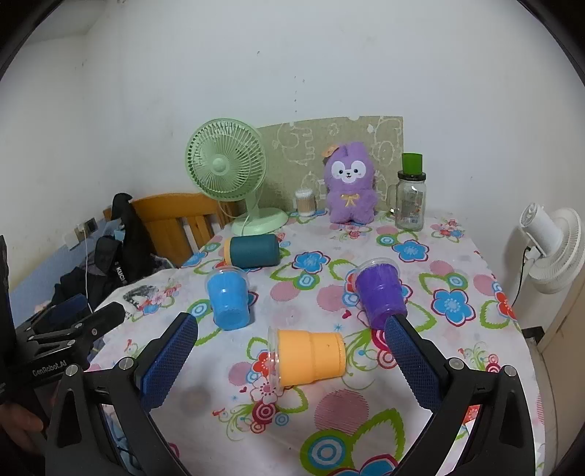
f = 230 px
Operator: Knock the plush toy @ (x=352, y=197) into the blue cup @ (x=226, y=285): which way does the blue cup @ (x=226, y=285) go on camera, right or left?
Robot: Left
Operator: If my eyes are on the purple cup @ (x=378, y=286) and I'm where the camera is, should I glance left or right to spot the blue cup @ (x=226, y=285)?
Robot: Left
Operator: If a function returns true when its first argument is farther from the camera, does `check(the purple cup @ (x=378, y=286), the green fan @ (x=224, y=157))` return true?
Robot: No
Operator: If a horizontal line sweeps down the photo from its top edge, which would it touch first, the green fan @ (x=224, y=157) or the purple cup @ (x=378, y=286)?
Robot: The green fan
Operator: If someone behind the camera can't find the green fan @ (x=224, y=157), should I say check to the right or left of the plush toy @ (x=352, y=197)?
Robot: Left
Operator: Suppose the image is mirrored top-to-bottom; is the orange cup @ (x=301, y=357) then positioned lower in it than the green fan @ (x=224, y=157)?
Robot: No
